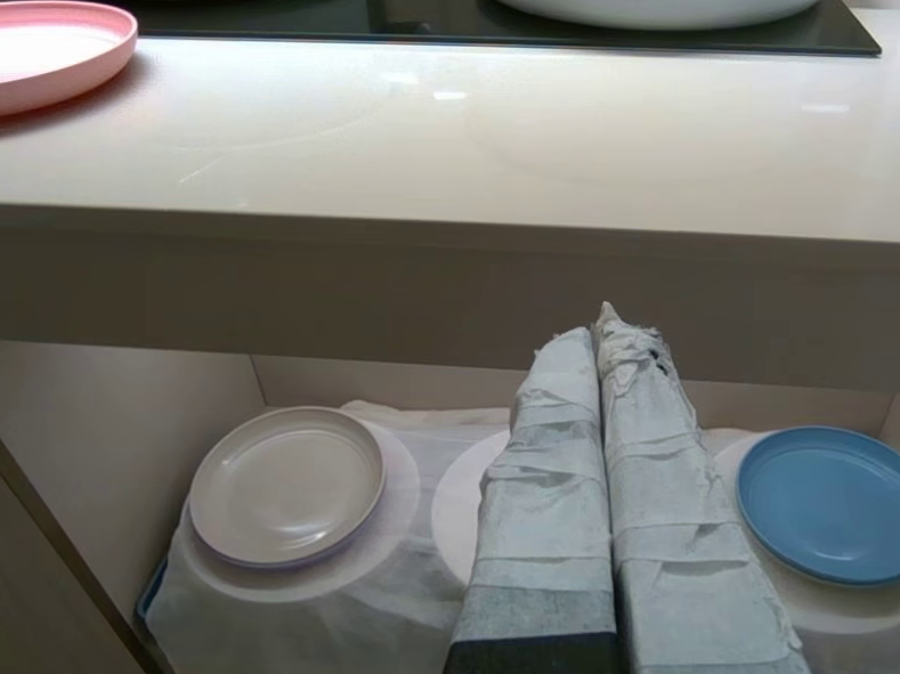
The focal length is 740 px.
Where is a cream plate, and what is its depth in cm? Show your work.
Pixel: (288, 504)
Edges: (217, 557), (355, 419)
Apparent size = sqrt((355 - 217)^2 + (557 - 419)^2) = 195 px
Physical size: about 19.1 cm
Distance = focal length * physical size / apparent size = 740 * 19.1 / 195 = 72.5 cm
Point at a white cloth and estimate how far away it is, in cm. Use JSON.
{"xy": [303, 646], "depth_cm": 67.5}
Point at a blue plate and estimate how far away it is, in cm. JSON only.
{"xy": [840, 504], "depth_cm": 73.8}
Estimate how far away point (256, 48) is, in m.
0.54
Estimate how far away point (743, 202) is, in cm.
36.8
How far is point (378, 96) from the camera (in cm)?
47.5
